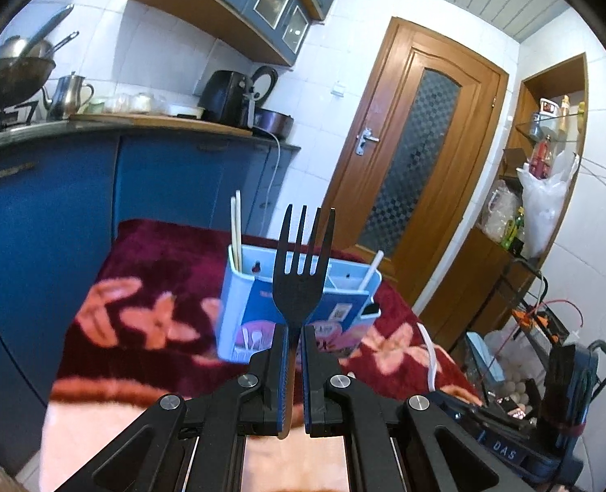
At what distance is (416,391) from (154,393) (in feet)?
1.072

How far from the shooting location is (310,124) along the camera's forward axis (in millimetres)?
1470

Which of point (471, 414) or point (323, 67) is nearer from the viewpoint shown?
point (471, 414)

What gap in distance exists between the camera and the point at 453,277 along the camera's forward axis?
4.265 feet

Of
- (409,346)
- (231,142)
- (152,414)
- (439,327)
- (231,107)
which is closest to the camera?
(152,414)

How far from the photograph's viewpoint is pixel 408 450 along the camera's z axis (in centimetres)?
5.2

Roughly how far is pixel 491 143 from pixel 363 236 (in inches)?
43.33

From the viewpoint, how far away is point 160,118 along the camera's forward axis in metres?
0.474

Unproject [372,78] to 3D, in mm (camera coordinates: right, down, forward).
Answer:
(428, -1036, 1260)

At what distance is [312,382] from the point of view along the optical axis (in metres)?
0.077

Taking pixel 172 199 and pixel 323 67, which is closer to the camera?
pixel 172 199

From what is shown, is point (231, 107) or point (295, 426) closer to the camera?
point (295, 426)

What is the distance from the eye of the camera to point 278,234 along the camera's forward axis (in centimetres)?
175.6

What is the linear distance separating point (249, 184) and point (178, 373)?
1042 millimetres

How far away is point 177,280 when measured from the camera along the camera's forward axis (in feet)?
1.096

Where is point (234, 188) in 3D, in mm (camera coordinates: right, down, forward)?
(-291, -248, 1030)

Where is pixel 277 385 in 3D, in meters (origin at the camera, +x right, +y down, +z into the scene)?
(-0.008, 0.047, 0.075)

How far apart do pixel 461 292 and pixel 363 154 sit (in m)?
0.975

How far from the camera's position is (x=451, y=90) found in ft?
3.770

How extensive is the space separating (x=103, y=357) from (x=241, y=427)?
0.229m

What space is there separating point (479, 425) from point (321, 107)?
5.401 feet

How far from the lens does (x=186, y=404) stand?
0.064 m

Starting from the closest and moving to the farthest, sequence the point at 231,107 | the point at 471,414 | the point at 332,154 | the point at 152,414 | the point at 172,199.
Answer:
the point at 152,414 < the point at 471,414 < the point at 172,199 < the point at 231,107 < the point at 332,154
